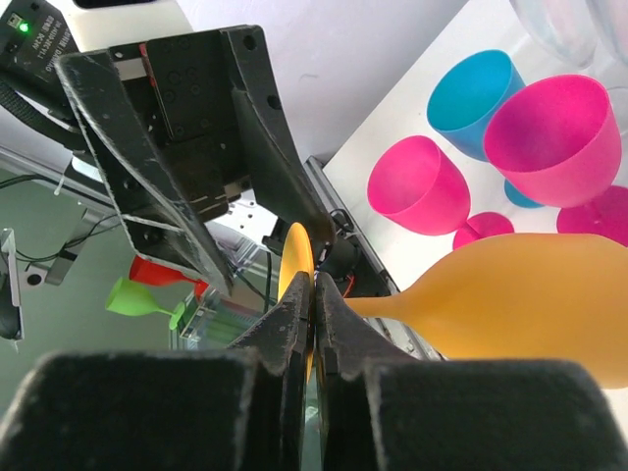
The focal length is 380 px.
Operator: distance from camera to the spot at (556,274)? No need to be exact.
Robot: The camera is 17 centimetres from the spot at (556,274).
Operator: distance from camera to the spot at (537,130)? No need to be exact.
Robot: The camera is 32 centimetres from the spot at (537,130).
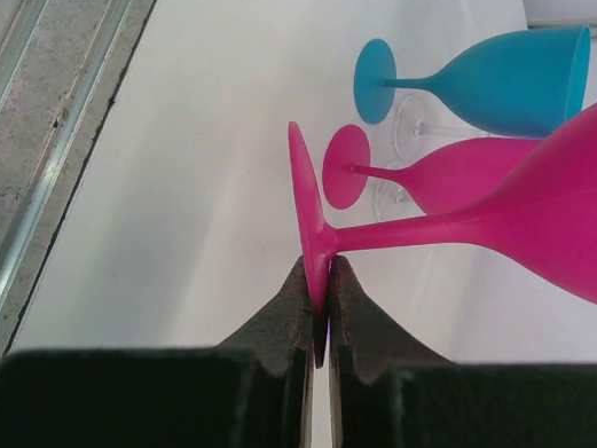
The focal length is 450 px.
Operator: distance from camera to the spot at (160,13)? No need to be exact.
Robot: The camera is 23 centimetres from the spot at (160,13).
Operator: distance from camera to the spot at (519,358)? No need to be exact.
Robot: The camera is 73 centimetres from the spot at (519,358).
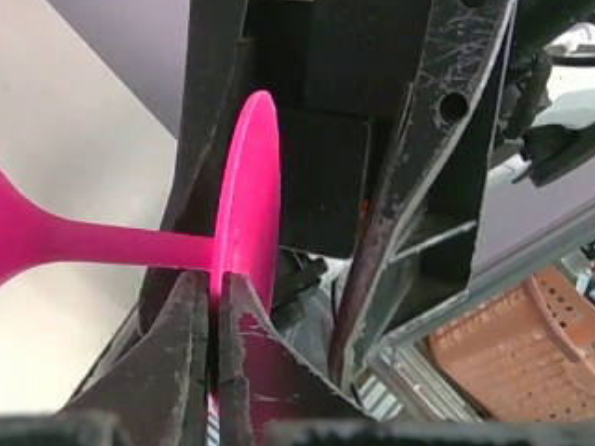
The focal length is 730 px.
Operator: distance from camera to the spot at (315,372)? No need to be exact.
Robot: The camera is 9 centimetres from the spot at (315,372).
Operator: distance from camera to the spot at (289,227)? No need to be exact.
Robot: The camera is 25 centimetres from the spot at (289,227).
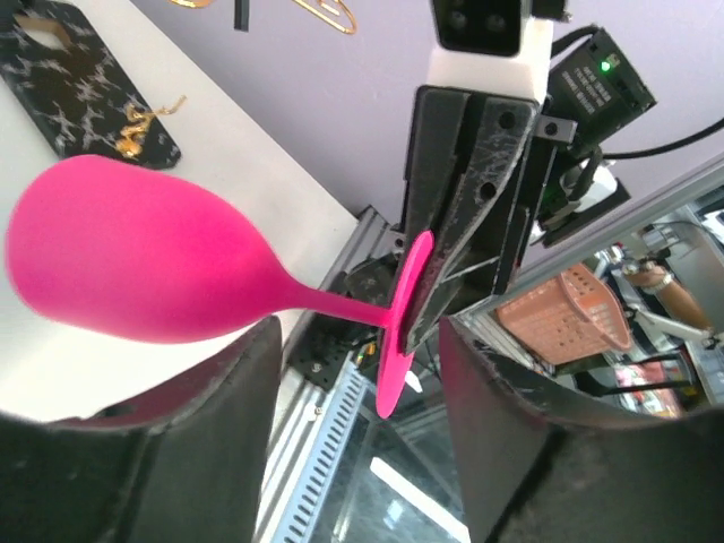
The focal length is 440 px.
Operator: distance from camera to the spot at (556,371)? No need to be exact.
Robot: The camera is 111 centimetres from the spot at (556,371).
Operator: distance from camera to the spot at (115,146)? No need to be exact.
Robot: The camera is 52 centimetres from the spot at (115,146).
